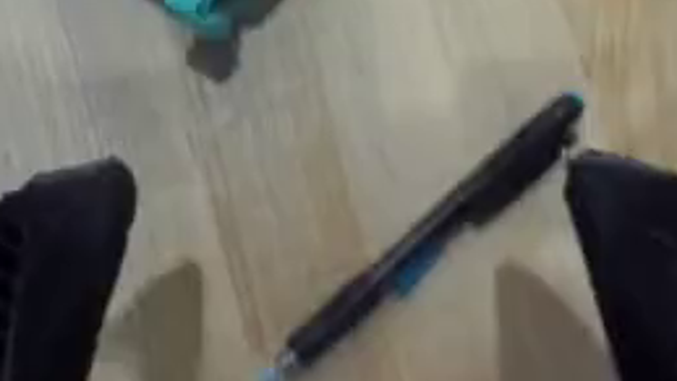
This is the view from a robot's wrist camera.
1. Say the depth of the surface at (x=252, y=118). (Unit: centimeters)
32.2 cm
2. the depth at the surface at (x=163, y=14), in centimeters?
32.2 cm
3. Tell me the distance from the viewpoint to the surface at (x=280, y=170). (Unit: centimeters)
32.1 cm
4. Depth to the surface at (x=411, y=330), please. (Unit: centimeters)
31.9 cm
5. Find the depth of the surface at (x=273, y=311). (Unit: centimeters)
31.5 cm
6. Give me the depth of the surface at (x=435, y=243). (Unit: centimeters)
31.7 cm
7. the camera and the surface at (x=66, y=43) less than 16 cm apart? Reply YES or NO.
NO
